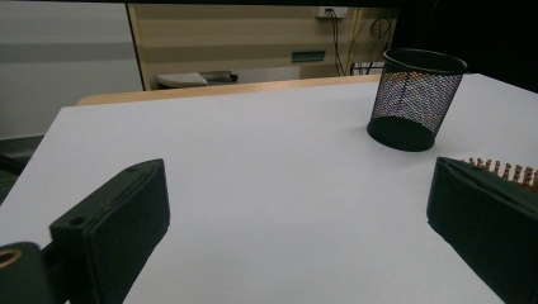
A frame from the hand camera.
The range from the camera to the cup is 0.276 m.
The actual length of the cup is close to 0.127 m.
